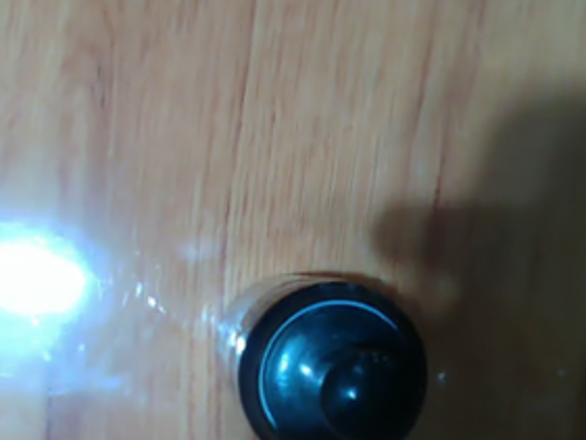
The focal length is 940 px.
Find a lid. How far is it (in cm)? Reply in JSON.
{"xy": [330, 374], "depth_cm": 27.8}
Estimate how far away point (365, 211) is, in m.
0.425
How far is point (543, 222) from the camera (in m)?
0.430
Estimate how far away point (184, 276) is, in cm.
42.3
